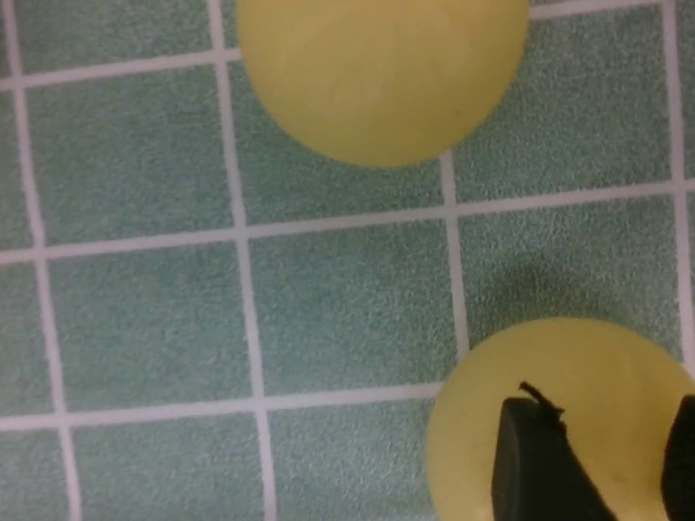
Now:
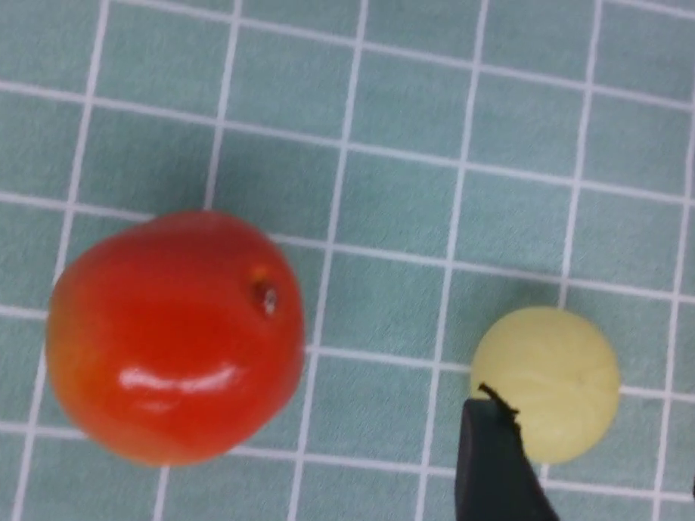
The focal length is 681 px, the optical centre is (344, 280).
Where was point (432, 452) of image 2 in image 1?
[245, 204]
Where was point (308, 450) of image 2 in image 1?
[49, 241]
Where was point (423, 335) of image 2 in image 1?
[182, 13]
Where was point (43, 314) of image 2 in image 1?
out of view
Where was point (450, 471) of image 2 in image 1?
[282, 226]
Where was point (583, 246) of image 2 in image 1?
out of view
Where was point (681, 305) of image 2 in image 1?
out of view
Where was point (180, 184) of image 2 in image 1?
out of view
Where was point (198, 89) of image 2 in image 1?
out of view
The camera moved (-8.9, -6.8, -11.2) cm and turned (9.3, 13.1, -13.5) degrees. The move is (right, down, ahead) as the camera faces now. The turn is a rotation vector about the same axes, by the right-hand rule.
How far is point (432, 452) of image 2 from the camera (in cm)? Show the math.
Same point in image 1: (245, 204)
Lens distortion: small
With the camera's turn undone = (245, 204) rotated by (-9.3, -13.1, 13.5) degrees = (89, 272)
Parallax in x = 89 - 432 = -343 px
Pixels from centre = 89 - 344 = -255 px
Depth = (focal length * move right - pixels from centre * move ahead) / parallax = (681 * (-8.9) - (-255) * (-11.2)) / (-343) = (-6060.9 - 2856) / (-343) = -8916.9 / (-343) = 26.0 cm
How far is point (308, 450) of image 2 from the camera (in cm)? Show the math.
Same point in image 1: (49, 241)
Lens distortion: small
With the camera's turn undone = (49, 241) rotated by (-9.3, -13.1, 13.5) degrees = (-150, 256)
Parallax in x = -150 - 308 = -458 px
Pixels from centre = -150 - 344 = -494 px
Depth = (focal length * move right - pixels from centre * move ahead) / parallax = (681 * (-8.9) - (-494) * (-11.2)) / (-458) = (-6060.9 - 5532.8) / (-458) = -11593.7 / (-458) = 25.3 cm
